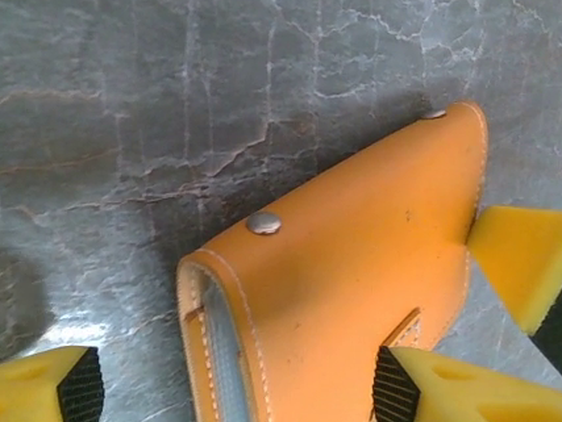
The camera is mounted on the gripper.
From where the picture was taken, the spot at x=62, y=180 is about 0.089 meters away.
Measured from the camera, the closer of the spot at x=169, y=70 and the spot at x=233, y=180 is the spot at x=169, y=70.
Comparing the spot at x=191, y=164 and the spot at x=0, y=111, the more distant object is the spot at x=191, y=164.
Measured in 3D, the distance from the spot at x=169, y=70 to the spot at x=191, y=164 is 0.021 meters.
